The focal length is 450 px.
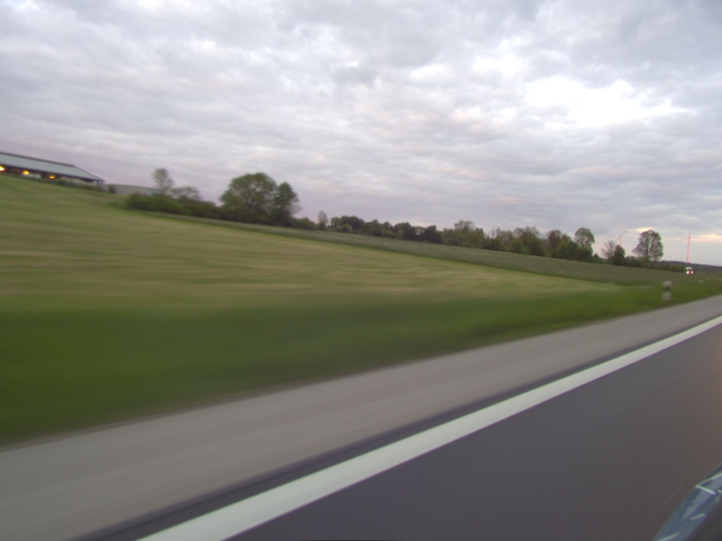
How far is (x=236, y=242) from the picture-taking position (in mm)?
38824

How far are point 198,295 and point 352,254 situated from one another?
87.2 ft

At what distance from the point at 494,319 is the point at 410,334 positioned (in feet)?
9.12

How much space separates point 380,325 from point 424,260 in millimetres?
33374

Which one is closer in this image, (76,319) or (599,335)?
(76,319)

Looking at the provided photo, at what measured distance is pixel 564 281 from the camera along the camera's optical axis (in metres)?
35.1

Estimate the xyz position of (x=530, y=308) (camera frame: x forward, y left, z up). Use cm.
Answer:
(1178, -441, -94)

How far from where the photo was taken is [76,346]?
5759 millimetres

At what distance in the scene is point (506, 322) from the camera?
10.3 metres

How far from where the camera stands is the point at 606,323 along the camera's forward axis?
12.1 metres

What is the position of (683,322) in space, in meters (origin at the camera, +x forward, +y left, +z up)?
(12.82, -9.05, -1.40)

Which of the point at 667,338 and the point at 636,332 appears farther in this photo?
the point at 636,332

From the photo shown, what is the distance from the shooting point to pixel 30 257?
1576 centimetres

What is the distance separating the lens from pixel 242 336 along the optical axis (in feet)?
24.1

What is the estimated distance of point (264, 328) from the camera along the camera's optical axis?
8018mm

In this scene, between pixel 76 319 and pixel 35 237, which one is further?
pixel 35 237

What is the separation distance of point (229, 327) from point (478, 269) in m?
32.6

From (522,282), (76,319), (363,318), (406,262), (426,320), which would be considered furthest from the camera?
(406,262)

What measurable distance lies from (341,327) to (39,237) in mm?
22005

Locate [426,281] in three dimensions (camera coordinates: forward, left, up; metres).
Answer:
(24.04, -3.47, -0.58)

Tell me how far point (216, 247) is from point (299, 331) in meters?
26.1

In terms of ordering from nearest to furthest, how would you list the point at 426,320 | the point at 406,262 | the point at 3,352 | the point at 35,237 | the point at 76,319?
1. the point at 3,352
2. the point at 76,319
3. the point at 426,320
4. the point at 35,237
5. the point at 406,262

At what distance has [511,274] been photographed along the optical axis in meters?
36.4
